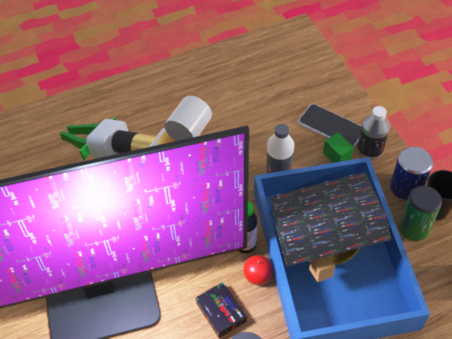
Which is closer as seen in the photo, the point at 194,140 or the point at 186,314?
the point at 194,140

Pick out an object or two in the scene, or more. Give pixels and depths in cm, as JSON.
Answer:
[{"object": "block", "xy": [322, 268], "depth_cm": 134.9}, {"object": "can", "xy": [419, 212], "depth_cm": 139.7}]

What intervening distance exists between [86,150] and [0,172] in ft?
0.991

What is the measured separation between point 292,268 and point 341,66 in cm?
61.0

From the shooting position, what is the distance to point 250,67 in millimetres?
1798

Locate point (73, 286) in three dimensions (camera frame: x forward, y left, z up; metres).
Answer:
(1.332, 0.295, -0.226)

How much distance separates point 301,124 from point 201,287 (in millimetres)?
491

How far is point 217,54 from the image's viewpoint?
1827 mm

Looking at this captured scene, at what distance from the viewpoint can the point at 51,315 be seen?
1.388m

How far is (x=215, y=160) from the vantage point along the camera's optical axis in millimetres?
1130

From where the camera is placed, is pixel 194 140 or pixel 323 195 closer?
pixel 194 140

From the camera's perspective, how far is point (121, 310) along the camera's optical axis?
1.392m

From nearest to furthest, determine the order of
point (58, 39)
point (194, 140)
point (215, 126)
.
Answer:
point (194, 140) → point (215, 126) → point (58, 39)

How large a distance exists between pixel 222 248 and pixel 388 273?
0.356m

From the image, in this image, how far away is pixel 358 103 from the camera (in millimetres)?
1719

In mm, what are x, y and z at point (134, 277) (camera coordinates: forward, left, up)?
(1435, 190, -224)

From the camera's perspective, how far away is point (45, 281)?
1.290m

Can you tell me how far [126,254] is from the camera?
4.233 ft
